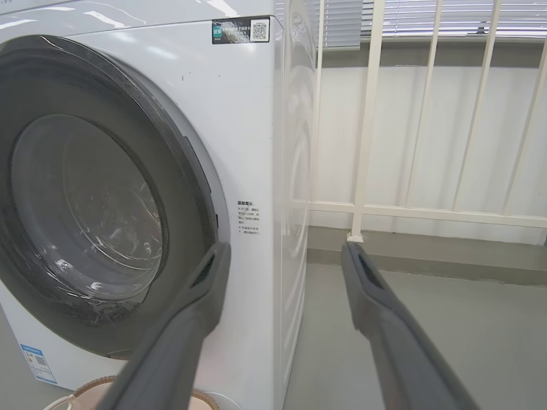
camera range to the spot at pixel 387,261: 1100 millimetres
estimated depth of the spot at pixel 446,121: 1047 millimetres
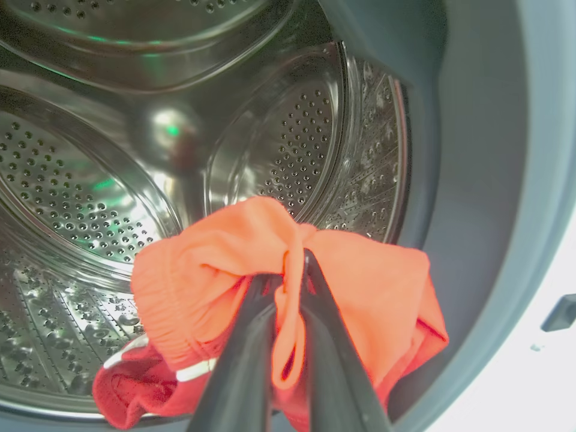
camera range to the spot at pixel 207,198: 420 millimetres
estimated depth of the spot at pixel 230,180: 413 millimetres
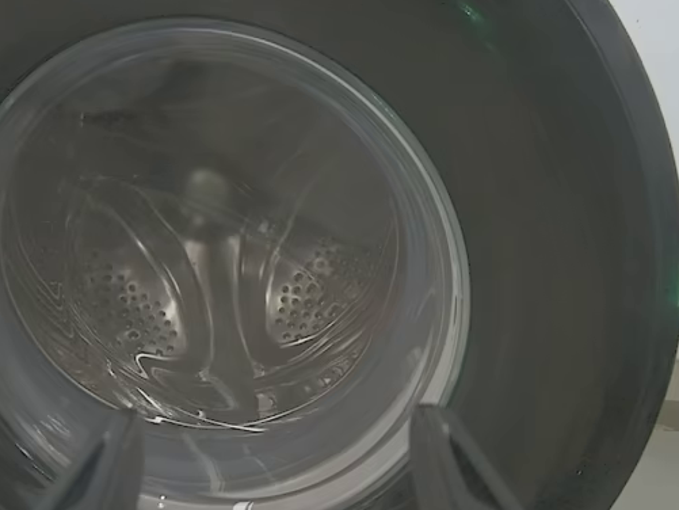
camera range to the spot at pixel 575,289: 338 millimetres
estimated depth of the spot at pixel 91,209: 412 millimetres
